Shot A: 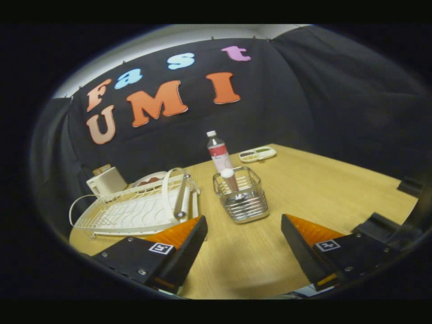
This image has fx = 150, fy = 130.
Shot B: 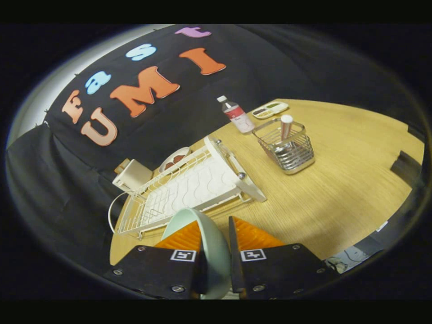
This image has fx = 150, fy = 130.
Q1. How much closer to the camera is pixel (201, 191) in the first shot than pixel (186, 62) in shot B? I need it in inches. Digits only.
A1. 6.1

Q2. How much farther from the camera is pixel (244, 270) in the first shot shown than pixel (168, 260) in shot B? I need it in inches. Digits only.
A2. 2.9

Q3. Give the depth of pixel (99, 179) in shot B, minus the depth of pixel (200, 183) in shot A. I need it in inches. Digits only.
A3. 14.6

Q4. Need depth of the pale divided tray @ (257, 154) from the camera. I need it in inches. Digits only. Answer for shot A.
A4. 22.8

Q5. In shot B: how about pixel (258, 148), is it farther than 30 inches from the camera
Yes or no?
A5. no

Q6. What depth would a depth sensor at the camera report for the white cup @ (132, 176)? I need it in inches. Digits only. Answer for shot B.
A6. 24.3

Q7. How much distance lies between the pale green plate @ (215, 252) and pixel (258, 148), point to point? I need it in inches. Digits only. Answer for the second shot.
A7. 13.8

